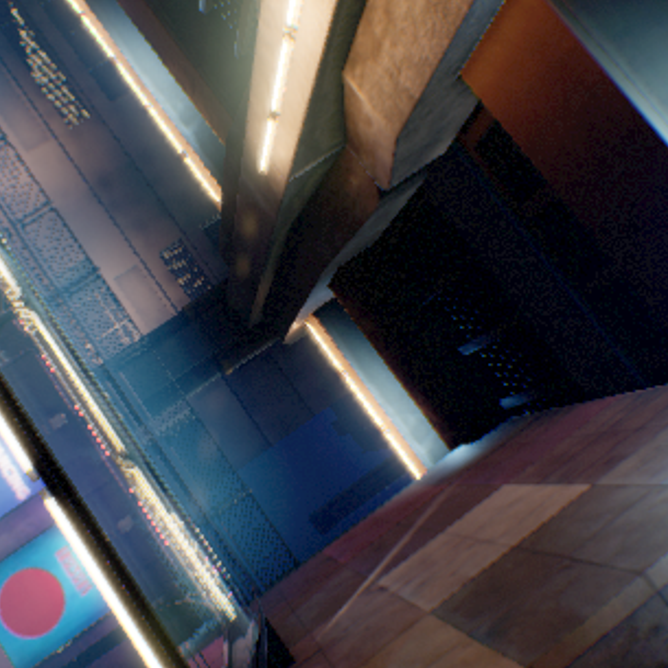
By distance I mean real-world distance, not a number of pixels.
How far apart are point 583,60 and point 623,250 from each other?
2698 mm

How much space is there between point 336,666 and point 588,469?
4.84 metres

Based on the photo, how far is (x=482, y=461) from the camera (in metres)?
16.5

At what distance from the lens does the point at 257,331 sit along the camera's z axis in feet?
95.1

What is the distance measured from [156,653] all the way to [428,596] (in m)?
6.40

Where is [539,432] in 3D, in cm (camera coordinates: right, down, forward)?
(419, 211, 1566)

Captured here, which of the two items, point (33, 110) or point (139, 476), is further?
point (33, 110)

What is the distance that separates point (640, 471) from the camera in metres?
10.0

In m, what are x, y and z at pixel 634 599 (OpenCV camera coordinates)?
(2.86, 2.61, 7.39)

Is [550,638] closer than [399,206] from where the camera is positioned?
Yes

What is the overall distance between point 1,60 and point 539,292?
38655 mm

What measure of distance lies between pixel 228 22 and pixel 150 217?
22.3 m

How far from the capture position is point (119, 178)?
40.9 m

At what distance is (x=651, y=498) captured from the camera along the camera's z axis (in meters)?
9.01

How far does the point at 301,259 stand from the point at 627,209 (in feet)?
34.8

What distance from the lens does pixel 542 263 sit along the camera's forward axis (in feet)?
54.9

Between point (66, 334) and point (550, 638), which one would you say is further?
point (66, 334)

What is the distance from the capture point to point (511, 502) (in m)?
12.2

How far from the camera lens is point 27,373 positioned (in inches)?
706

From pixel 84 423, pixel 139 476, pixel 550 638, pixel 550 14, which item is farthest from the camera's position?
pixel 84 423

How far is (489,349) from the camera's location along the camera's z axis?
1896 centimetres

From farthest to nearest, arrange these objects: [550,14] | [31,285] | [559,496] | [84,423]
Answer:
[84,423] > [31,285] > [559,496] > [550,14]

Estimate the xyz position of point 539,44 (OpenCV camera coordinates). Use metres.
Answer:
(2.44, -3.56, 9.20)
